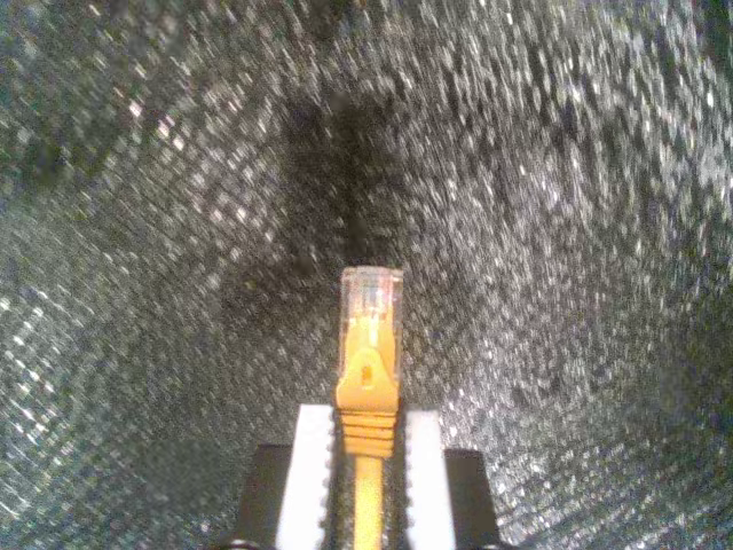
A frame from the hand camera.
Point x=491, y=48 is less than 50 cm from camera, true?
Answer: Yes
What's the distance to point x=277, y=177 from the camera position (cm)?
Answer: 35.5 cm, roughly.
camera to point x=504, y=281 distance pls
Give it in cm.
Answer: That's 35.4 cm.
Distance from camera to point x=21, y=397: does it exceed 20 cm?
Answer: Yes
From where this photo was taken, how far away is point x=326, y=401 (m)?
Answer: It's roughly 0.354 m from the lens.
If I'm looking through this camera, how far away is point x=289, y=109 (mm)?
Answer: Maybe 355 mm.
